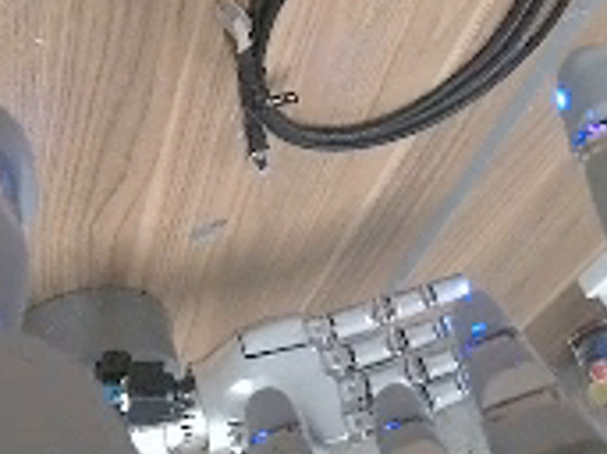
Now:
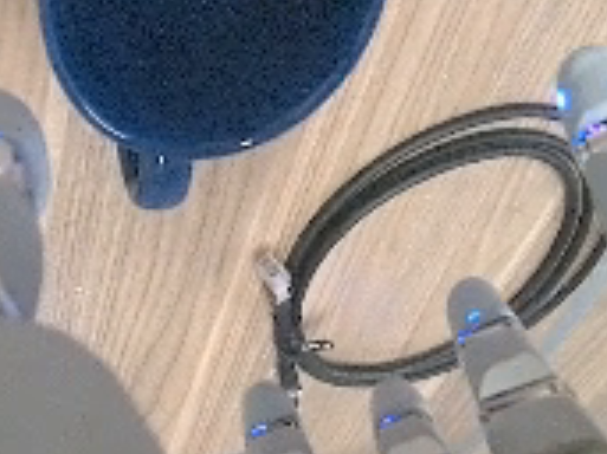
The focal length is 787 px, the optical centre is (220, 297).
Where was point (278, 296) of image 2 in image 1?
[239, 43]
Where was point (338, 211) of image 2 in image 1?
out of view
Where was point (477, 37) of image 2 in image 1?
out of view
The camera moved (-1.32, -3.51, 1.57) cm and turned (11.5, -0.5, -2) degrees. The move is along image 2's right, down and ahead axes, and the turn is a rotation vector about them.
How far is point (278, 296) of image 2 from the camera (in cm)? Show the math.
In image 1: (239, 43)
Lens distortion: small, but non-square pixels can throw off triangulation
Depth ≈ 39.9 cm
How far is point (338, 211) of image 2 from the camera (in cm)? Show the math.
In image 1: out of view, so can't triangulate
Depth ≈ 38.7 cm
